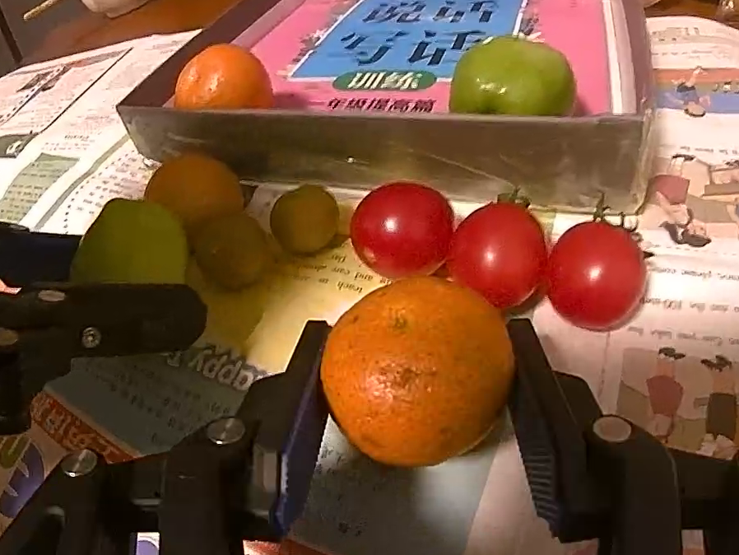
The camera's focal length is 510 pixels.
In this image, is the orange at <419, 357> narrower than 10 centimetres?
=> yes
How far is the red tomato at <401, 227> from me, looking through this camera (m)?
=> About 0.146 metres.
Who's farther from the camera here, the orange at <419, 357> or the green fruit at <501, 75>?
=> It's the green fruit.
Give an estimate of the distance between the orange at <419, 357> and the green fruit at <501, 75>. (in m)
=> About 0.102 metres.
